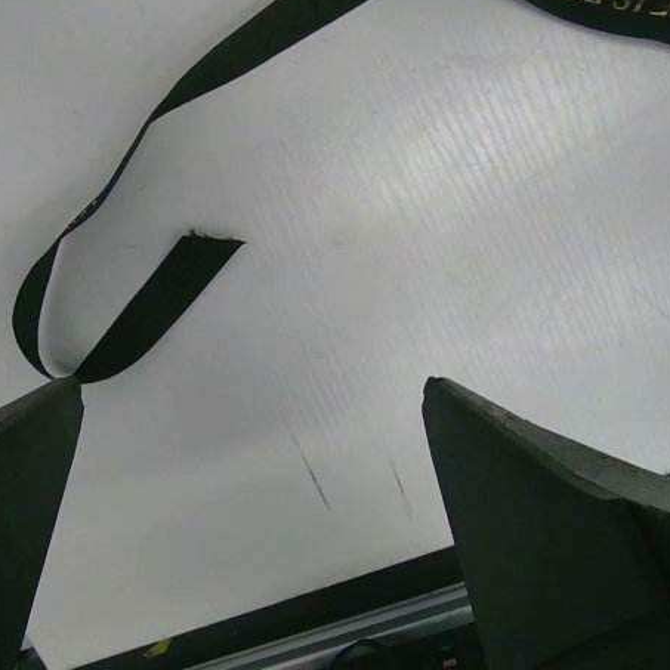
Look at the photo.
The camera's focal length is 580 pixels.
1. tcp to the black ribbon at pixel x=639, y=5 along the approach axis, how far
Report lengths in cm. Roughly is fine.
18 centimeters.
